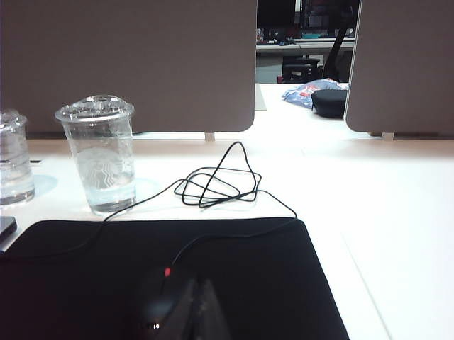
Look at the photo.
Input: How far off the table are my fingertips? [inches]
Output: about 7 inches
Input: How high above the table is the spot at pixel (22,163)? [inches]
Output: about 2 inches
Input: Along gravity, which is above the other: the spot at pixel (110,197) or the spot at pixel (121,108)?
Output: the spot at pixel (121,108)
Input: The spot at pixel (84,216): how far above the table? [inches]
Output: about 0 inches
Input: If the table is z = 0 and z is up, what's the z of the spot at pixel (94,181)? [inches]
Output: about 2 inches
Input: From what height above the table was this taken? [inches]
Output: about 10 inches
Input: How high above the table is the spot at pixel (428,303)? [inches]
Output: about 0 inches
